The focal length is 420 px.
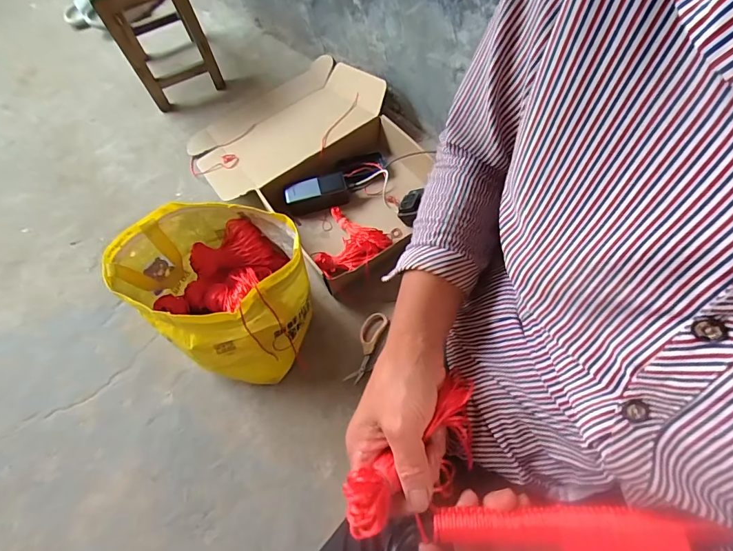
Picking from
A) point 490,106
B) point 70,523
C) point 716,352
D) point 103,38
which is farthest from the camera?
point 103,38

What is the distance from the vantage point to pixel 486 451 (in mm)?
353

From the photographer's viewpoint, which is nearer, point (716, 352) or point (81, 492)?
point (716, 352)

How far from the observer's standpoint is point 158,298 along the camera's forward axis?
703mm

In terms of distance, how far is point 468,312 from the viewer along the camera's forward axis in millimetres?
407

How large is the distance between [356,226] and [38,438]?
2.219 feet

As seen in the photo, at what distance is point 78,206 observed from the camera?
3.189 feet

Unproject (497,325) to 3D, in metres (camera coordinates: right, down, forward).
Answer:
(0.116, 0.044, 0.376)

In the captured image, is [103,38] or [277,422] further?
[103,38]

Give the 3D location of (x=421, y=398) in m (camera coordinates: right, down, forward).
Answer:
(0.041, 0.091, 0.316)

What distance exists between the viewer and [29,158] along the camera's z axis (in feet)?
3.63

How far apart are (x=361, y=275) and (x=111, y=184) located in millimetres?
673

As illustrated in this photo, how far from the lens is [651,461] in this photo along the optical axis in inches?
10.05

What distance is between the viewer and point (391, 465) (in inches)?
12.47

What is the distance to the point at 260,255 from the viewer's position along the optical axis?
0.71 meters

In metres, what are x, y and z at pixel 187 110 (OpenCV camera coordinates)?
(-0.458, -0.421, 1.079)

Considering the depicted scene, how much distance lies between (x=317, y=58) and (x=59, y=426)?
0.94 m

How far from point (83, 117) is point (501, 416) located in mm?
1278

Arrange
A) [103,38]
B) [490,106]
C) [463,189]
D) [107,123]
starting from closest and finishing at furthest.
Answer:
[490,106]
[463,189]
[107,123]
[103,38]

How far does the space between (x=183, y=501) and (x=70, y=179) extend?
0.80m

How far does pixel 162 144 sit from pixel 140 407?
0.63 meters

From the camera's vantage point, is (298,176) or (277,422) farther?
(298,176)

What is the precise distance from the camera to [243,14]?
113.3cm
